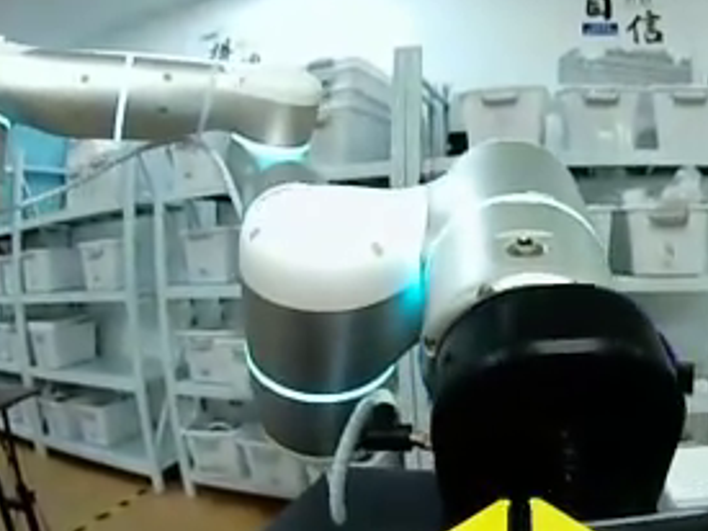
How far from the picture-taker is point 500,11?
7.415ft

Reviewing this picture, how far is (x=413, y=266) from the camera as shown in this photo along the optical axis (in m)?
0.29

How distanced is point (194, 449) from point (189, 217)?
1.15m

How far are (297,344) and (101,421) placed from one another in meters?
2.87

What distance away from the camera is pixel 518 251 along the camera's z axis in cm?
22.1

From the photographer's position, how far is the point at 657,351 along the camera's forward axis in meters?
0.11

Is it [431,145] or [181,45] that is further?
[181,45]

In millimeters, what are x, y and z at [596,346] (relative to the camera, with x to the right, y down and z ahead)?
(52, 18, 109)

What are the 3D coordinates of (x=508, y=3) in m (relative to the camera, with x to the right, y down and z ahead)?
(0.634, -1.225, 2.246)

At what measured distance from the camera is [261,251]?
28.1 cm

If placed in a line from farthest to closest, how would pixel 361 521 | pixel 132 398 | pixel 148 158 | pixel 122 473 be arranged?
pixel 132 398, pixel 122 473, pixel 148 158, pixel 361 521

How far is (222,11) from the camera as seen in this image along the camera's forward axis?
2.89 meters

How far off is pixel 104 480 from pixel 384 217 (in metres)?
2.88

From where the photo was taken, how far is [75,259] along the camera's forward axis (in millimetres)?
2878

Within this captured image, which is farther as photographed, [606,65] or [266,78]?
[606,65]

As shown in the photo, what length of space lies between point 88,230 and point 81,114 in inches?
119.55

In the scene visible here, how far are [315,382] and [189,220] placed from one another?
8.602ft

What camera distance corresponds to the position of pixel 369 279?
277 mm

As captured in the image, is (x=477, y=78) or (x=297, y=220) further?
(x=477, y=78)

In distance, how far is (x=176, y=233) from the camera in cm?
271.9

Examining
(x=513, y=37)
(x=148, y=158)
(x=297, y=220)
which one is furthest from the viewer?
(x=148, y=158)

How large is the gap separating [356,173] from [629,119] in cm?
97.4

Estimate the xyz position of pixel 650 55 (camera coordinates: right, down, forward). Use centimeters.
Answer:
(121.4, -95.4, 198.4)
